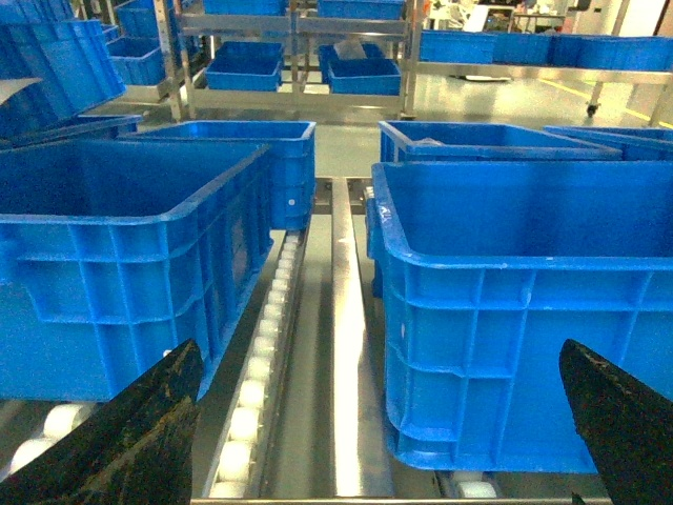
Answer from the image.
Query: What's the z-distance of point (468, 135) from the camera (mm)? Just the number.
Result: 1066
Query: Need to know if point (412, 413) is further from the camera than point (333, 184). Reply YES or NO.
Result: NO.
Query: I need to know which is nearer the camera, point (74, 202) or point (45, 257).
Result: point (45, 257)
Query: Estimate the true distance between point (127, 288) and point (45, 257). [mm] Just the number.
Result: 56
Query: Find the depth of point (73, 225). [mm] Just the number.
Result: 279
